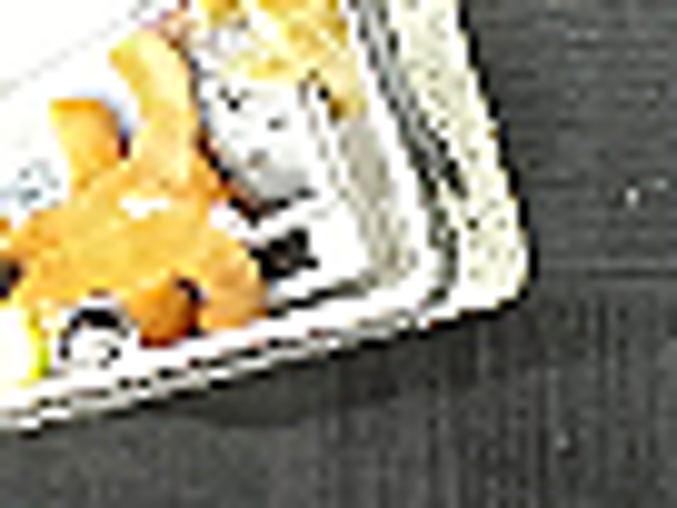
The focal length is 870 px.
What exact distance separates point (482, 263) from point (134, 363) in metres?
0.208

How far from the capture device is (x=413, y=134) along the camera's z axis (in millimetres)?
434

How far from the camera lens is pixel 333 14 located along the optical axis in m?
0.501

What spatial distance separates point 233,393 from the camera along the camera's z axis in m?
0.676

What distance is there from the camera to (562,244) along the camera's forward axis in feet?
1.895

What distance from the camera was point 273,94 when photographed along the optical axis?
547mm

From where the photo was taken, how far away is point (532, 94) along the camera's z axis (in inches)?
22.96

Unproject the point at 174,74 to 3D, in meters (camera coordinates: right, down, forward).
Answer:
(-0.103, -0.114, 0.546)

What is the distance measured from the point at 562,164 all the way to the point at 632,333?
0.119m

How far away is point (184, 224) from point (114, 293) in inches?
3.21

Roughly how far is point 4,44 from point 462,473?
447mm

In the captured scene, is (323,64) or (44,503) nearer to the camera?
(323,64)

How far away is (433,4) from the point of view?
553 millimetres

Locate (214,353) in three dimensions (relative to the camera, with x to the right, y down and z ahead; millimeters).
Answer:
(-68, 54, 490)

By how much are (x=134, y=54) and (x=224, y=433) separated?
11.69 inches

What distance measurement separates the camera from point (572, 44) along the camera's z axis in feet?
1.877

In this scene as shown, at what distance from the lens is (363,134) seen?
0.597 meters

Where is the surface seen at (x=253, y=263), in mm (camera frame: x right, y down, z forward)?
(-53, 6, 555)

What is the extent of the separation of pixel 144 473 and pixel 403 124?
409 mm
